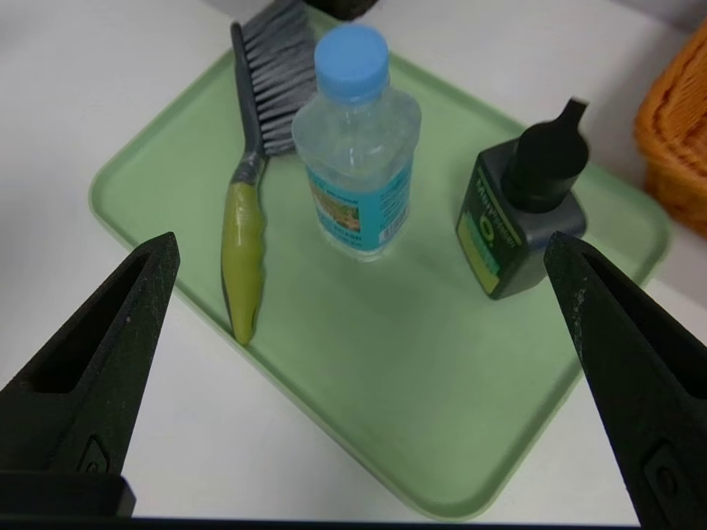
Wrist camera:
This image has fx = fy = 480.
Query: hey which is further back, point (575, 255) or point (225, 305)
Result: point (225, 305)
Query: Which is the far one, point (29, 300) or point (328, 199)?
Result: point (29, 300)
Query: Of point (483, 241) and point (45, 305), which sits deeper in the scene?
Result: point (45, 305)
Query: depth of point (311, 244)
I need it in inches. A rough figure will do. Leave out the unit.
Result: 14
